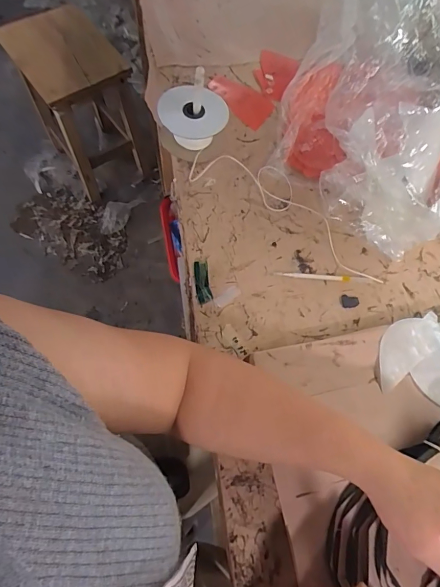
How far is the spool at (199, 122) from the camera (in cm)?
54.3
